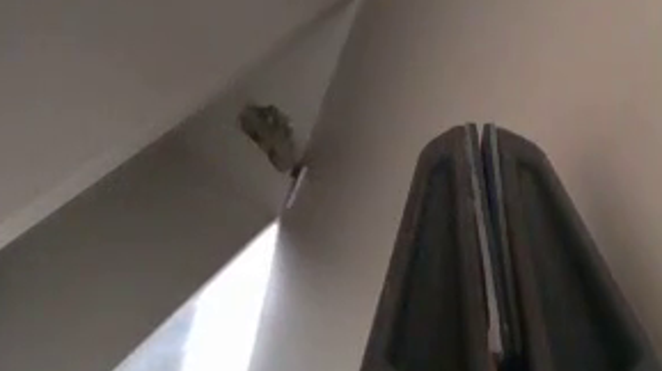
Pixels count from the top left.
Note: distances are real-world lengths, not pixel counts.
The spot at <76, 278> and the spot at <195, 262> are 3.6in apart.
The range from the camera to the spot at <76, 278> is 23.8in.
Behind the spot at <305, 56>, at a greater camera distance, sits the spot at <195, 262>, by 3.3in.
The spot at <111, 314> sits 23.5in from the camera.
